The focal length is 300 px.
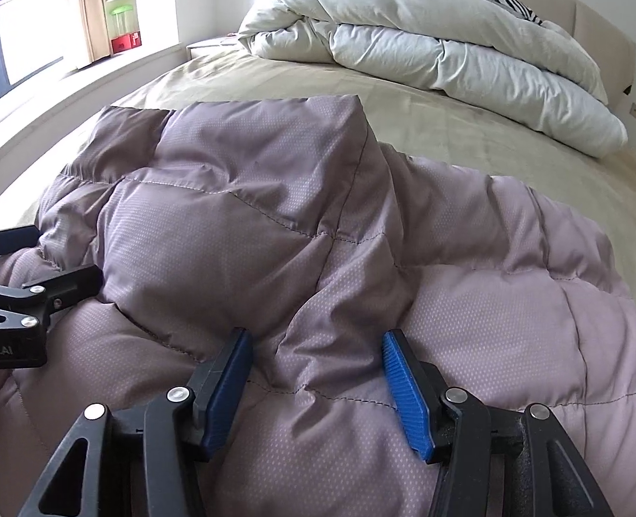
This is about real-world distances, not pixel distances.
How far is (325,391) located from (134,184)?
0.163 metres

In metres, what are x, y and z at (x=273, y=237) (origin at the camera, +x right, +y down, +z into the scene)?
(-0.019, -0.009, 0.128)

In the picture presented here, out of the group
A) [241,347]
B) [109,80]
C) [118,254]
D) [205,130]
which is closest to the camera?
[241,347]

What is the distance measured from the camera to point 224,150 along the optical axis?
161 mm

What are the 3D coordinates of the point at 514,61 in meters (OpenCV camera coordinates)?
(0.406, -0.412, 0.426)

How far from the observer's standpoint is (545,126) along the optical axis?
0.462 m

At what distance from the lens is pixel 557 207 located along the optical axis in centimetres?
15.3

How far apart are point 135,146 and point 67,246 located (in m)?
0.093

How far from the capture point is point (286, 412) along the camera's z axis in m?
0.093

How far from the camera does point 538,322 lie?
0.349ft

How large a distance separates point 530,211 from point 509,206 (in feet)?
0.050

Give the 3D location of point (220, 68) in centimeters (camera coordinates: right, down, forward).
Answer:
(-21.5, -42.3, 55.2)

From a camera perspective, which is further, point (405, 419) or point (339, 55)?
point (339, 55)

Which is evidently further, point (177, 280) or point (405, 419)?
point (177, 280)

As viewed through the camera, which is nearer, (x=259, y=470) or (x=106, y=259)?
(x=259, y=470)

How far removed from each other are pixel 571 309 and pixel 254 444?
0.156 m

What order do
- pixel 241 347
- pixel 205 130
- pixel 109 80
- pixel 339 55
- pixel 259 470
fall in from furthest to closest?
pixel 109 80
pixel 339 55
pixel 205 130
pixel 241 347
pixel 259 470

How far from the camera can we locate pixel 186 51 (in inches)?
49.05

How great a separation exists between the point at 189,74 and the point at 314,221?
62.4cm

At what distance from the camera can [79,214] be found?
0.500ft

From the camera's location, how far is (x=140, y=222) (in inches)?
5.26

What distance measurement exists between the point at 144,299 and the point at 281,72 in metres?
0.552

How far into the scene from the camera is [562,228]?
0.469ft
